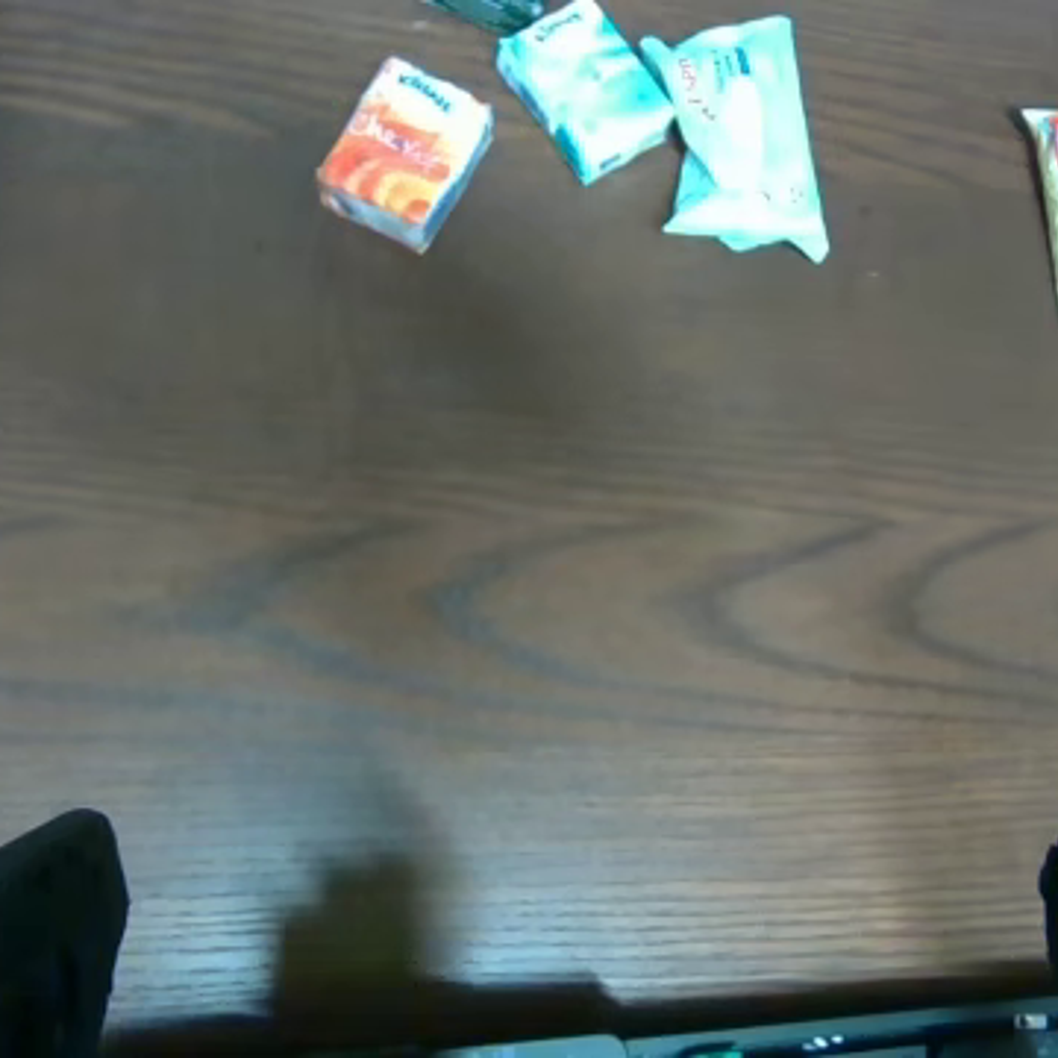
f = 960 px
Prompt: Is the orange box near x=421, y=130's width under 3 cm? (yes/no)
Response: no

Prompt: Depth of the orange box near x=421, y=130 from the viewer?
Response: 42.1 cm

